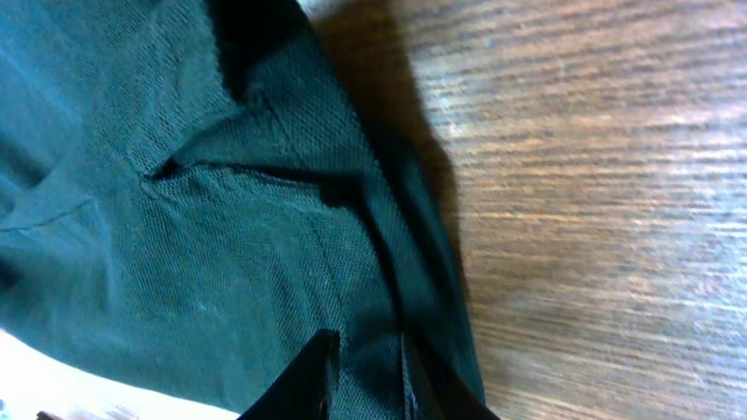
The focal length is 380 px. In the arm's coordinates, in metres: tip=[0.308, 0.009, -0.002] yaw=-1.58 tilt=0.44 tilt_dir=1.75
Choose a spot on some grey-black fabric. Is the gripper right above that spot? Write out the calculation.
Grey-black fabric: pixel (222, 228)
Going straight down, the gripper lands at: (373, 341)
Offset right in the image ≈ -0.050 m
Offset up in the image ≈ 0.018 m
Image right, in the arm's axes = (cos(yaw), sin(yaw)) = (cos(-1.58), sin(-1.58)) = (-0.009, -1.000)
Image up, in the arm's axes = (-sin(yaw), cos(yaw)) = (1.000, -0.009)
Move = offset right · image right + offset up · image up = -0.050 · (-0.009, -1.000) + 0.018 · (1.000, -0.009) = (0.018, 0.050) m
New position = tip + move = (0.308, 0.009) + (0.018, 0.050) = (0.326, 0.059) m
Distance to move = √(0.018² + 0.050²) = 0.053 m
Lined up (within 0.02 m)? 0.053 ≥ 0.02, so no
